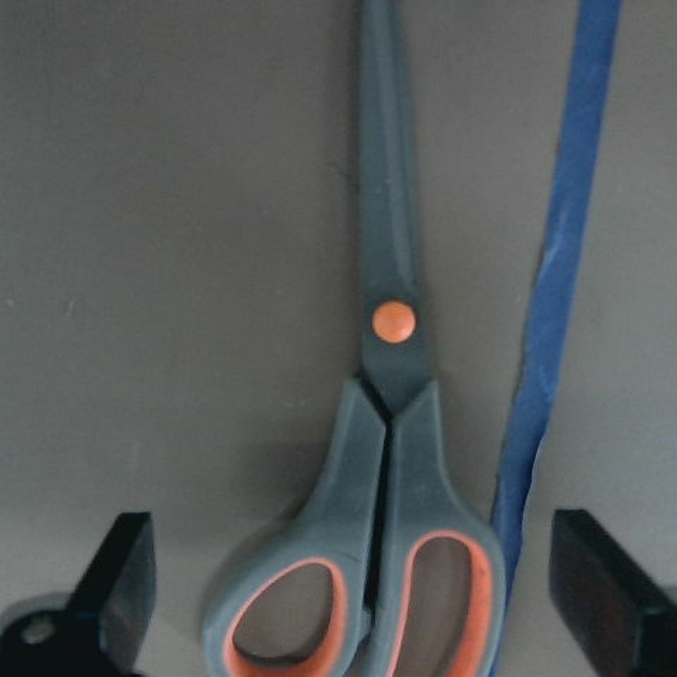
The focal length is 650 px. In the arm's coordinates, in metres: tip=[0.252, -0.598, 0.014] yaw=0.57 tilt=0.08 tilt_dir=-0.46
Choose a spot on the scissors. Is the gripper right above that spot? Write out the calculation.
Scissors: at (382, 501)
Where the gripper would land: (347, 572)
Offset right in the picture ~ 0.010 m
Offset up in the picture ~ 0.015 m
Picture right, in the arm's axes = (cos(yaw), sin(yaw)) = (cos(0.57), sin(0.57)) = (0.842, 0.540)
Picture up, in the arm's axes = (-sin(yaw), cos(yaw)) = (-0.540, 0.842)
Move = offset right * picture right + offset up * picture up = 0.010 * (0.842, 0.540) + 0.015 * (-0.540, 0.842) = (0.000, 0.018) m
Goal = tip + move = (0.252, -0.598) + (0.000, 0.018) = (0.252, -0.580) m
Length of the move = sqrt(0.000**2 + 0.018**2) = 0.018 m
Lined up (within 0.02 m)? 0.018 < 0.02, so yes
